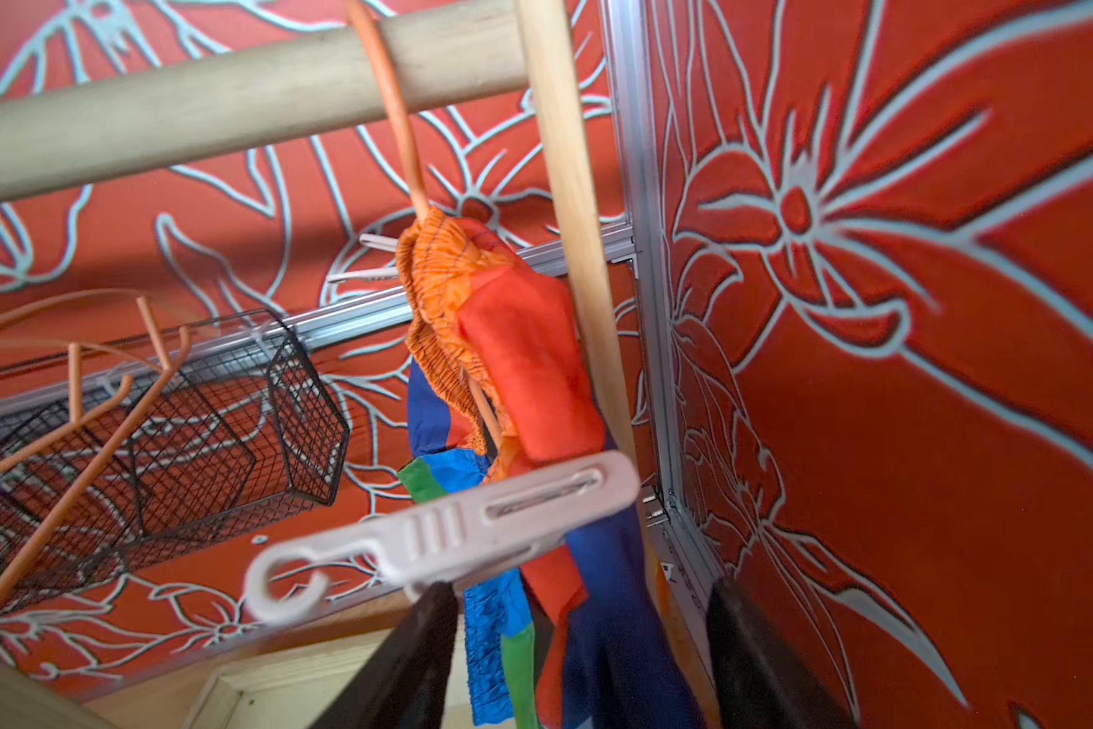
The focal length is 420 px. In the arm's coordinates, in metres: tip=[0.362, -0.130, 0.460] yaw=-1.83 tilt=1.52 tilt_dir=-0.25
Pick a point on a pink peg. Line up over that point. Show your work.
Pink peg: pixel (465, 521)
Where the gripper would land: (586, 602)
Error right in the image ≈ -0.018 m
Error up in the image ≈ -0.002 m
Image right, in the arm's axes = (cos(yaw), sin(yaw)) = (cos(-1.83), sin(-1.83)) = (-0.256, -0.967)
Image up, in the arm's axes = (-sin(yaw), cos(yaw)) = (0.967, -0.256)
Move = error right × image right + error up × image up = -0.018 × (-0.256, -0.967) + (-0.002) × (0.967, -0.256) = (0.003, 0.018) m
Target = tip + move = (0.362, -0.130) + (0.003, 0.018) = (0.365, -0.112) m
Length of the move = √(0.003² + 0.018²) = 0.018 m
Already lined up (within 0.02 m)? 0.018 < 0.02, so yes
